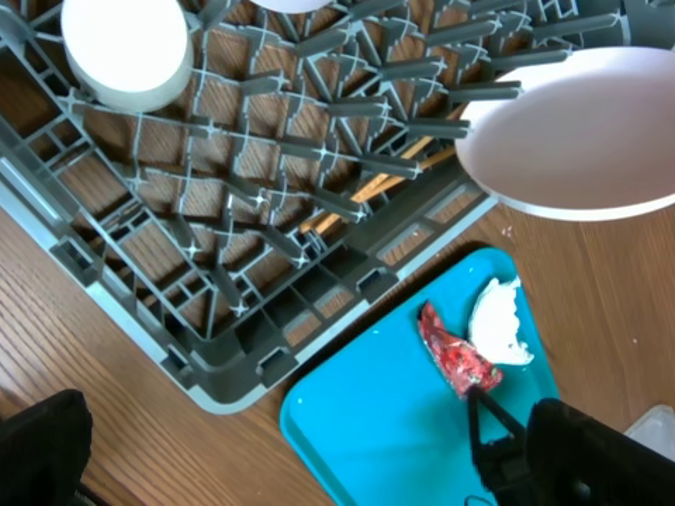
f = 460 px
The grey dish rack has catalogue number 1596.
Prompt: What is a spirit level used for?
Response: It checks whether a surface is perfectly horizontal or vertical.

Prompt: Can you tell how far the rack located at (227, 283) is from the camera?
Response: ~350 mm

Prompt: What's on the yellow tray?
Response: The tray is blue; it holds a red crumpled item and a white scrap.

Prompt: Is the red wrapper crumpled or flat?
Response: Crumpled

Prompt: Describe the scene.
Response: A grey dish rack with prongs sits on a wood-grain surface, holding pale dishware and a pair of wooden sticks. Beside it, a blue tray carries a crumpled red piece and a white scrap. Dark gripper parts show along the bottom of the view.

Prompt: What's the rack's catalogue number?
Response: 1596

